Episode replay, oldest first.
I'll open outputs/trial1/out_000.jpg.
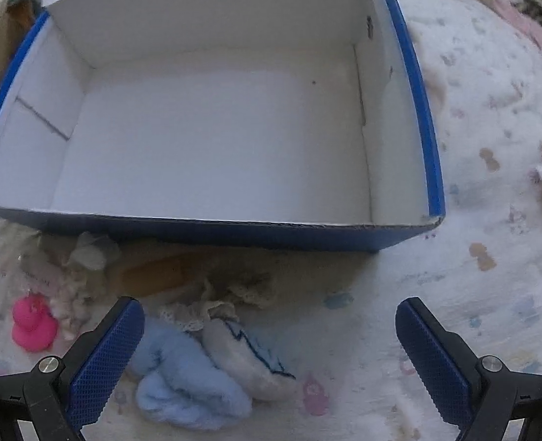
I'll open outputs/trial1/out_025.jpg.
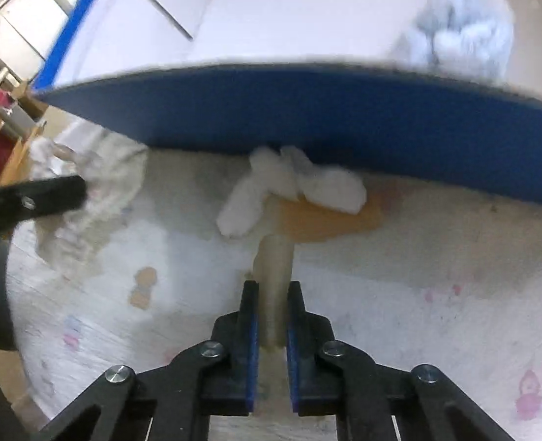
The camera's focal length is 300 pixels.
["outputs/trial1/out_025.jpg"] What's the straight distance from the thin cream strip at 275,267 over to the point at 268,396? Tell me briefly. Looks like 2.6 inches.
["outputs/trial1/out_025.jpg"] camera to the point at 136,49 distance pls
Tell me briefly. Depth: 7.3 inches.
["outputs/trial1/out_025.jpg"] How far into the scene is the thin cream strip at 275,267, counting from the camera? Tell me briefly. Maybe 4.8 inches.
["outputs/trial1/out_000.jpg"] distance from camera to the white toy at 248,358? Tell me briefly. About 6.1 inches from the camera.
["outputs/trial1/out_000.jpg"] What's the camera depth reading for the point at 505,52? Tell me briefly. Roughly 15.0 inches from the viewpoint.
